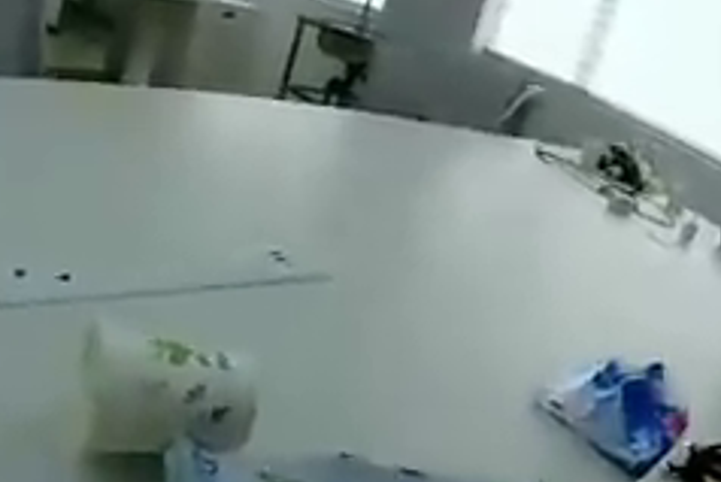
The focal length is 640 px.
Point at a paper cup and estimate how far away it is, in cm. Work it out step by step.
Location: (159, 389)
Edges: (168, 338), (168, 444)
Apparent size = 444 − 338 = 106 px
Real size ≈ 5.1 cm
Distance from the camera = focal length × real size ÷ apparent size = 640 × 5.1 ÷ 106 = 30.8 cm
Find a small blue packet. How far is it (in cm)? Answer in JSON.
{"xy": [616, 404], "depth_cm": 42.3}
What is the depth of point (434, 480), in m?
0.341
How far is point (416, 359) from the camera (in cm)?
48.3
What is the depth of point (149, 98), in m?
0.942
